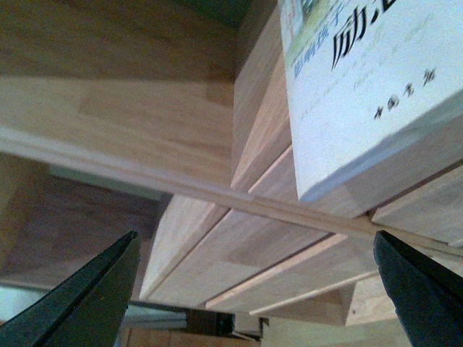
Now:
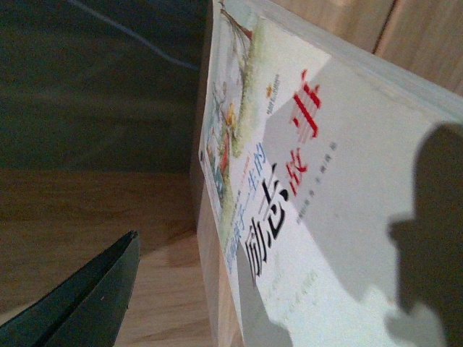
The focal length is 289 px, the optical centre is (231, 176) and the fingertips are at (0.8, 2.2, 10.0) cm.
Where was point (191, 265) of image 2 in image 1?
[224, 105]
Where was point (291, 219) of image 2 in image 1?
out of view
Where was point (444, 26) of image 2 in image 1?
out of view
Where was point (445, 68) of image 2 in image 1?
out of view
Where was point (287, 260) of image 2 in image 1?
[394, 23]
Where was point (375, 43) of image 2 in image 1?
out of view
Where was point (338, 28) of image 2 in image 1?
out of view
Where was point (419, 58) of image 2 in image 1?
out of view
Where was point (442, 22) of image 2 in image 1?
out of view
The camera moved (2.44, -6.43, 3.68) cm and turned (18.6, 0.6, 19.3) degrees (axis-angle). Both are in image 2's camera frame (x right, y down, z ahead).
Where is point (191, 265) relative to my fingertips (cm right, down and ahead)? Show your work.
Same point in image 1: (224, 105)
Lens distortion: small
Without the rotation = (224, 105) rotated by (-18.6, -0.6, -19.3) degrees = (214, 205)
Shift in y = 205 - 265 = -60 px
Pixels from centre = 205 - 176 = 29 px
Depth = (focal length * move down - pixels from centre * move ahead) / shift = (289 * (-6.43) - 29 * 3.68) / (-60) = (-1858.27 - 106.72) / (-60) = -1964.99 / (-60) = 32.7 cm
Right of the camera = (x - centre x) * depth / focal length = (191 - 231) * 32.7 / 289 = -4.5 cm
Down from the camera = (y - centre y) * depth / focal length = (265 - 176) * 32.7 / 289 = 10.1 cm
From the fingertips = (right, down, depth) - fingertips = (-4.5, 10.1, 32.7) - (0.8, 2.2, 10.0) = (-5.3, 7.9, 22.7) cm
Between the fingers? no
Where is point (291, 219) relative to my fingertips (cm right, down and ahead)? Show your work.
Same point in image 1: out of view, so can't triangulate
Estimated depth: about 8.9 cm
Right of the camera = (x - centre x) * depth / focal length = (291 - 231) * 8.9 / 289 = 1.8 cm
Down from the camera = (y - centre y) * depth / focal length = (219 - 176) * 8.9 / 289 = 1.3 cm
From the fingertips = (right, down, depth) - fingertips = (1.8, 1.3, 8.9) - (0.8, 2.2, 10.0) = (1.0, -0.9, -1.1) cm
Between the fingers? maybe
